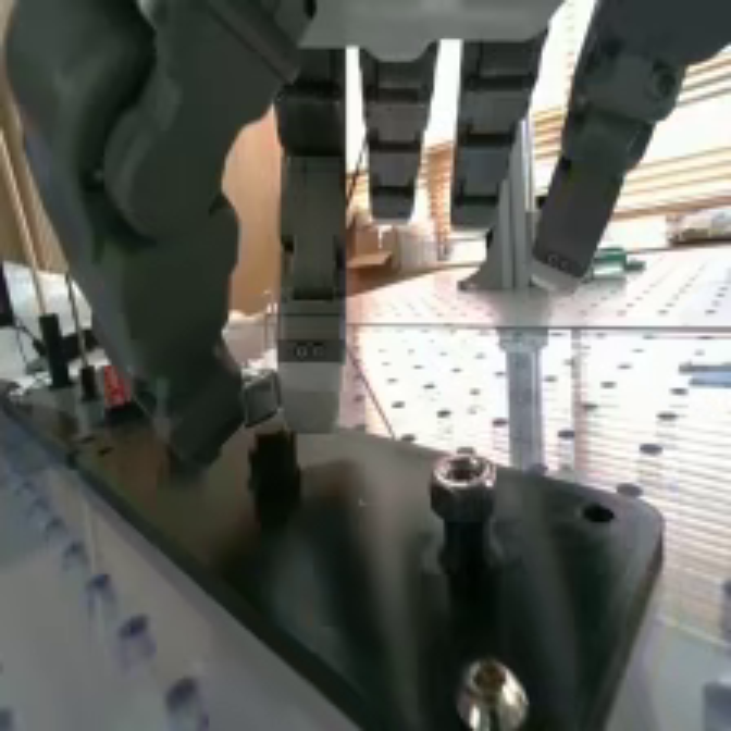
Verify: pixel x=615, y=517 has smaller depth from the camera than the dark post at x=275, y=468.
yes
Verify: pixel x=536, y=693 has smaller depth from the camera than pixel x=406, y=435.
yes
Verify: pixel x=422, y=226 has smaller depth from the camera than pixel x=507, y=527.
no
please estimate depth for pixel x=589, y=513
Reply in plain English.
I'd say 0.102 metres.
